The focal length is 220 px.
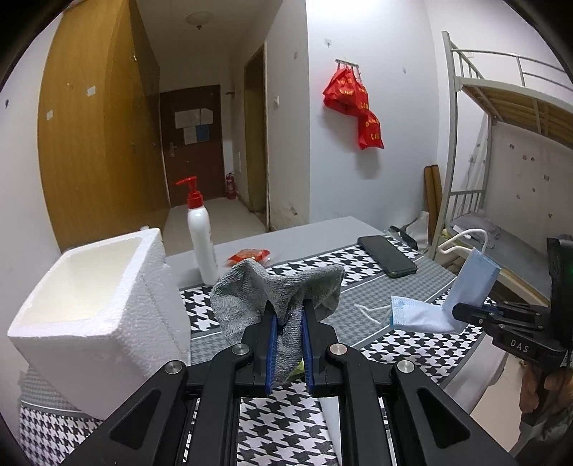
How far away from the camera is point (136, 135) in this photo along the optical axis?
152.4 centimetres

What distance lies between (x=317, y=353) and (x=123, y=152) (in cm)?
183.9

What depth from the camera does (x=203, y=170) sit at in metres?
3.44

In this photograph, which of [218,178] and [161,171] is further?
[218,178]

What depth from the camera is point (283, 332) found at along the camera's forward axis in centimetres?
10.9

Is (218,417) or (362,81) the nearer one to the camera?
(218,417)

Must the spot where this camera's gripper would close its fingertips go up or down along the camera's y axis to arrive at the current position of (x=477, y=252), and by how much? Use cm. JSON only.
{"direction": "up", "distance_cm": 3.2}

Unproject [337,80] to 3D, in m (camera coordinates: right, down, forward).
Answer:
(0.315, -1.076, 1.072)

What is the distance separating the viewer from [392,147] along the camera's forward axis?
1.55m

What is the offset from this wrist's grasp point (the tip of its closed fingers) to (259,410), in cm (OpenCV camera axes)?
(-3.2, 14.4, 6.5)

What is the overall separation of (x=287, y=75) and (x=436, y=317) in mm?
1769

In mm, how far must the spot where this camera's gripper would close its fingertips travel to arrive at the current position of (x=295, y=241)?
423

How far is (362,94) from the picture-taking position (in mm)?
1128

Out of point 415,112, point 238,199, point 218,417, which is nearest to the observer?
point 218,417

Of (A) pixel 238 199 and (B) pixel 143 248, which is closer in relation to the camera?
(B) pixel 143 248

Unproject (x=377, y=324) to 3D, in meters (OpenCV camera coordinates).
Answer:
(0.136, 0.114, 0.304)

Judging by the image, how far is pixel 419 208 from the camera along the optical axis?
80.01 inches

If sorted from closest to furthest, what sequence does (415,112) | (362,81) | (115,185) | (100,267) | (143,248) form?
(143,248) < (100,267) < (115,185) < (362,81) < (415,112)

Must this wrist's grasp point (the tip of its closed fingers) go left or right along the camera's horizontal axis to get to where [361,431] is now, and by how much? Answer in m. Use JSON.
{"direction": "right", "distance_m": 0.019}

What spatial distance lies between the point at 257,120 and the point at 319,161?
1578mm

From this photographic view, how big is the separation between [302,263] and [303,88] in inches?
50.78

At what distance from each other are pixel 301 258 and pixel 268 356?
0.40 metres

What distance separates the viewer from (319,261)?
1.534 feet

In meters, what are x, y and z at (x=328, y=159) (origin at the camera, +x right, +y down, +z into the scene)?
(0.267, -0.604, 1.376)

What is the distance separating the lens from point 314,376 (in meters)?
0.07

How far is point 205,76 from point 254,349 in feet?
13.60

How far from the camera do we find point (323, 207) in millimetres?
1532
